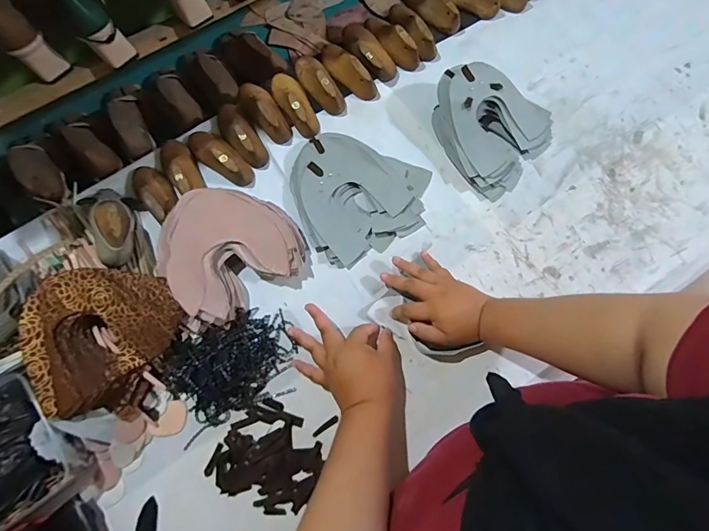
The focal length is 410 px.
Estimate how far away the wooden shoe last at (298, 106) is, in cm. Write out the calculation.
Endpoints: (275, 74), (317, 135)
Real span ≈ 12.9 cm
Span in the image = √((317 - 275)² + (135 - 74)²) = 74 px
Depth = focal length · real span / span in the image = 410 · 12.9 / 74 = 71.5 cm
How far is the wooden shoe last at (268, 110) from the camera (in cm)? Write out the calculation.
Endpoints: (242, 84), (289, 143)
Real span ≈ 13.1 cm
Span in the image = √((289 - 242)² + (143 - 84)²) = 75 px
Depth = focal length · real span / span in the image = 410 · 13.1 / 75 = 71.6 cm
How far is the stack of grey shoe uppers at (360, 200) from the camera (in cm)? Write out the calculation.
Endpoints: (289, 180), (430, 180)
Real span ≈ 22.9 cm
Span in the image = 430 - 289 = 141 px
Depth = focal length · real span / span in the image = 410 · 22.9 / 141 = 66.6 cm
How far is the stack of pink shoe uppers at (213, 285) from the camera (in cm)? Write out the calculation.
Endpoints: (173, 297), (292, 219)
Real span ≈ 21.5 cm
Span in the image = √((292 - 173)² + (297 - 219)²) = 142 px
Depth = focal length · real span / span in the image = 410 · 21.5 / 142 = 62.1 cm
